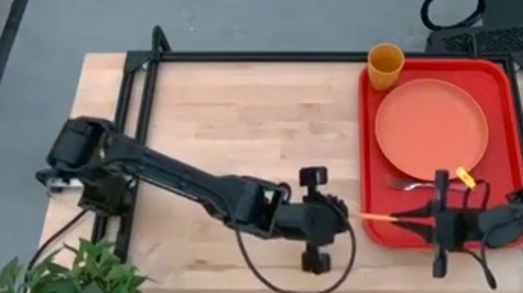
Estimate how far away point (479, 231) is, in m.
0.797
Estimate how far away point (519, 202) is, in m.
0.778
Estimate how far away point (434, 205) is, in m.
0.827
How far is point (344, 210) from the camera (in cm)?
78.6
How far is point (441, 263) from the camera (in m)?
0.809
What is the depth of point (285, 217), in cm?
70.6
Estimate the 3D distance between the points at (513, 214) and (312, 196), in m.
0.326
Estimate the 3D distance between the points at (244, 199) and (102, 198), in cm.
34.0
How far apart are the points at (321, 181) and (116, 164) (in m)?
0.335
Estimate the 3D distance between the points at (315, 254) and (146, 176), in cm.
31.4
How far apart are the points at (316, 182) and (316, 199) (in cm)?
3.6
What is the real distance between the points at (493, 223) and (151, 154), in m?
0.507
